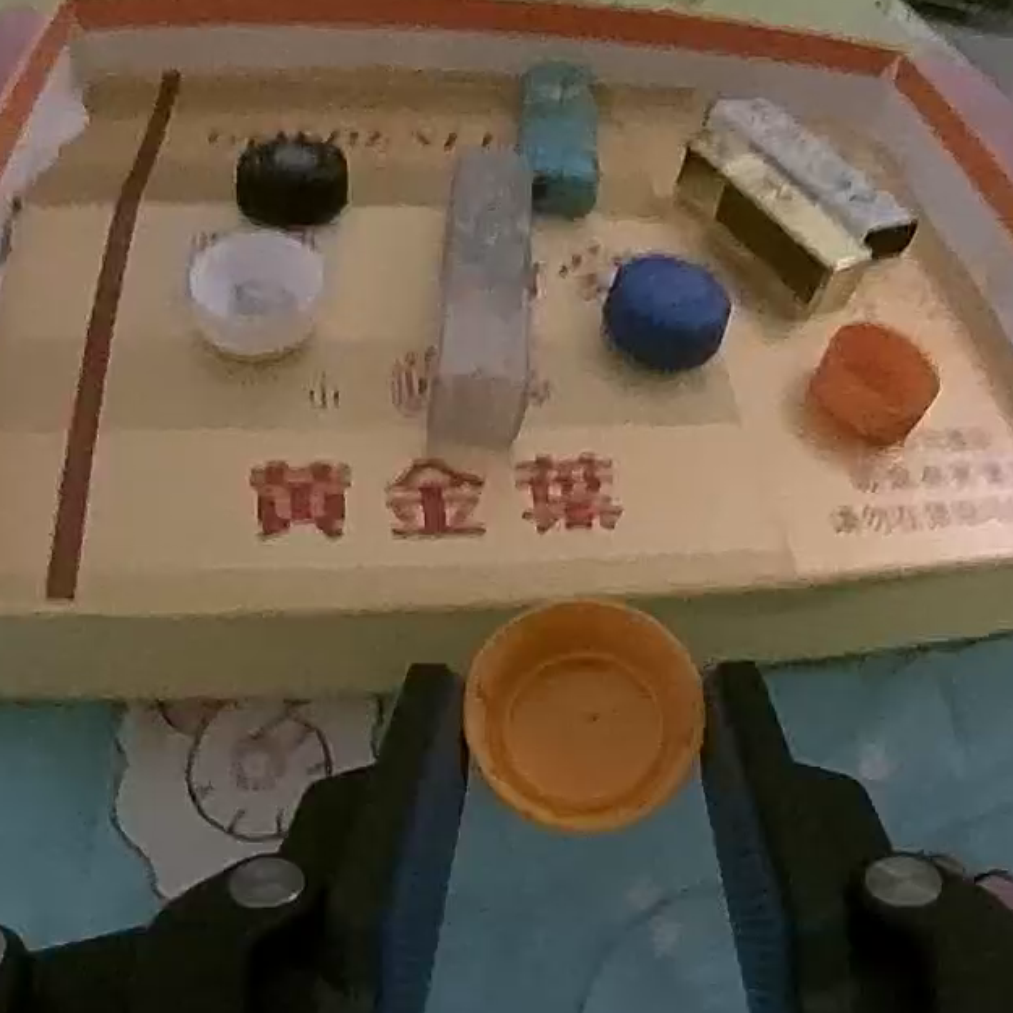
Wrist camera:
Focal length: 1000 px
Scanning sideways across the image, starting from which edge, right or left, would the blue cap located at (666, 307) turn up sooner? right
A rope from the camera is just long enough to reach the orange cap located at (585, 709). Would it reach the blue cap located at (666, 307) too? no
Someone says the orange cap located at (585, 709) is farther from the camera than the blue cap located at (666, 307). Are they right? no
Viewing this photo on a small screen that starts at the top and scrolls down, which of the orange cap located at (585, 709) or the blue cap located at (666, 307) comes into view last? the orange cap
